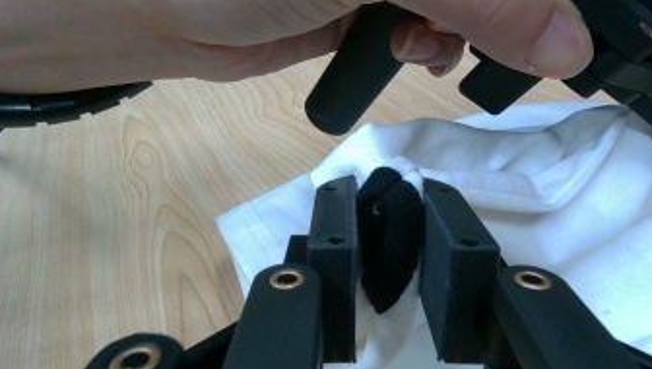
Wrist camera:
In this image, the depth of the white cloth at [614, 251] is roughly 16.8 centimetres.
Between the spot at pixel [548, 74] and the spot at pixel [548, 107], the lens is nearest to the spot at pixel [548, 74].
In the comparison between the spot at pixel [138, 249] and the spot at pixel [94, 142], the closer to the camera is the spot at pixel [138, 249].
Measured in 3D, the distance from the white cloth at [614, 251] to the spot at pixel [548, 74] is 10.9 centimetres.
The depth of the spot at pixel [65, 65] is 11.6 centimetres.
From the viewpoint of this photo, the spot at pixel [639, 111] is 12.8 centimetres away.
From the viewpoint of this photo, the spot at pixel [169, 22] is 10.6 centimetres away.
